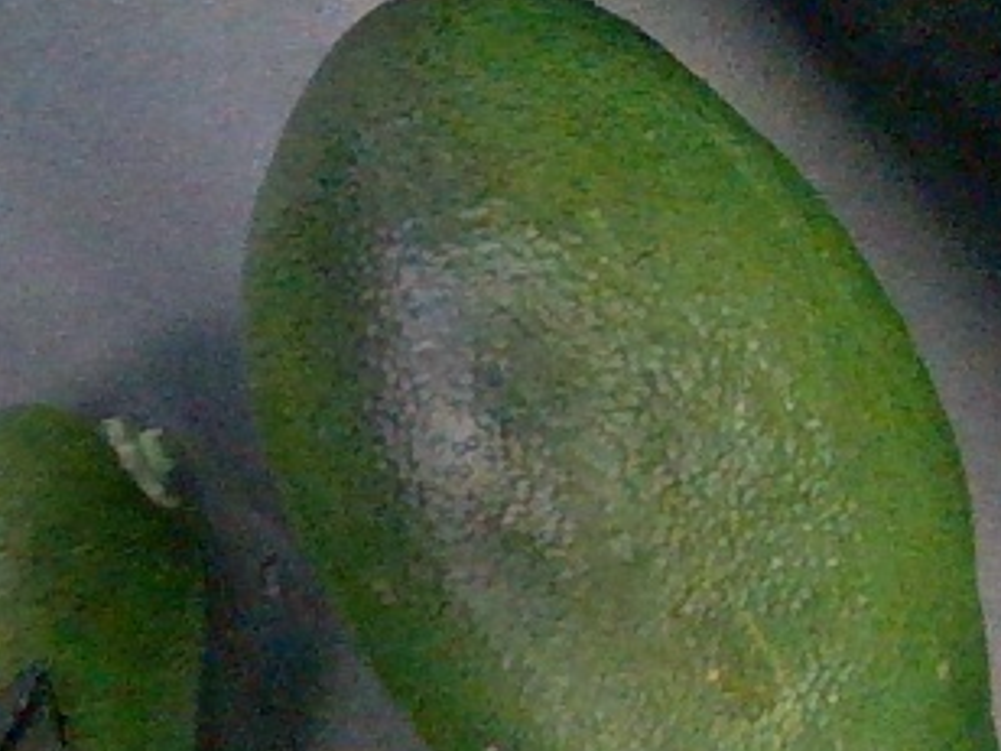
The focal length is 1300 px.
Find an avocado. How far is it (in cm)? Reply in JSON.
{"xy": [609, 434], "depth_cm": 8.7}
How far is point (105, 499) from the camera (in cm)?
11.9
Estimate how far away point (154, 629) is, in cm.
11.5
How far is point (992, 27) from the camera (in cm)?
14.4
